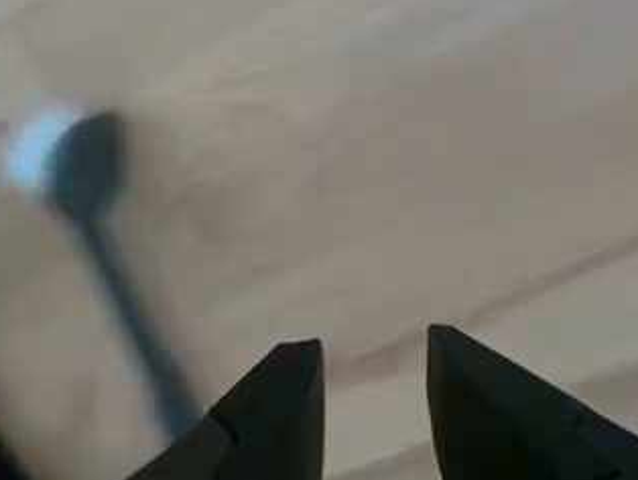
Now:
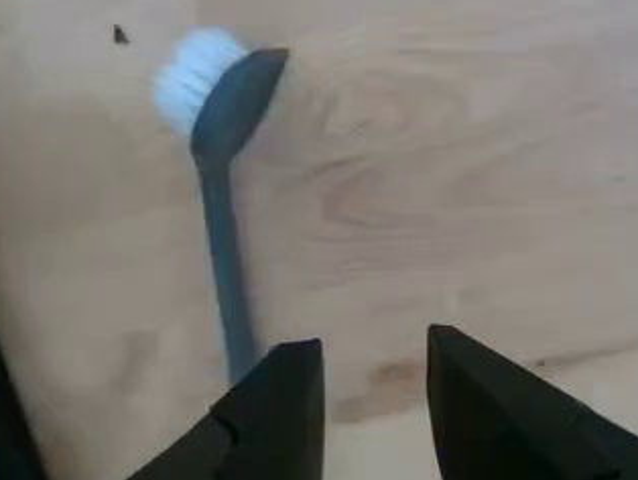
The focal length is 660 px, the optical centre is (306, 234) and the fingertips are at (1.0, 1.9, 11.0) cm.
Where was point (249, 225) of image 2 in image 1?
[139, 261]
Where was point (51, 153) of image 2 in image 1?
out of view
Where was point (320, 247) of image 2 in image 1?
[204, 267]
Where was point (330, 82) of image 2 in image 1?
[168, 121]
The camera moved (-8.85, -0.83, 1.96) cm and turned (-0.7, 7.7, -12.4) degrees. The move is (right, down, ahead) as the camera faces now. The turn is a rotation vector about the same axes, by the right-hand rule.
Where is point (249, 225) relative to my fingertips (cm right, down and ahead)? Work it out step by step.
In image 1: (139, 261)
Lens distortion: small
With the camera's turn undone = (139, 261) rotated by (0.7, -7.7, 12.4) degrees = (40, 206)
Parallax in x = 40 − 249 = -209 px
Pixels from centre = 40 − 306 = -266 px
Depth = (focal length × move right − pixels from centre × move ahead) / parallax = (660 × (-8.85) − (-266) × 1.96) / (-209) = (-5841 − (-521.36)) / (-209) = -5319.64 / (-209) = 25.5 cm
Right of the camera = (x − centre x) × depth / focal length = (249 − 306) × 25.5 / 660 = -2.2 cm
Down from the camera = (y − centre y) × depth / focal length = (225 − 234) × 25.5 / 660 = -0.3 cm
From the fingertips = (right, down, depth) − fingertips = (-2.2, -0.3, 25.5) − (1.0, 1.9, 11.0) = (-3.2, -2.2, 14.5) cm
Between the fingers? no
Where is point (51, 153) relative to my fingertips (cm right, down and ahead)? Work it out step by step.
In image 1: out of view, so can't triangulate
Depth by eye ≈ 25.8 cm
Right of the camera = (x − centre x) × depth / focal length = (51 − 306) × 25.8 / 660 = -10.0 cm
Down from the camera = (y − centre y) × depth / focal length = (153 − 234) × 25.8 / 660 = -3.2 cm
From the fingertips = (right, down, depth) − fingertips = (-10.0, -3.2, 25.8) − (1.0, 1.9, 11.0) = (-11.0, -5.1, 14.8) cm
Between the fingers? no
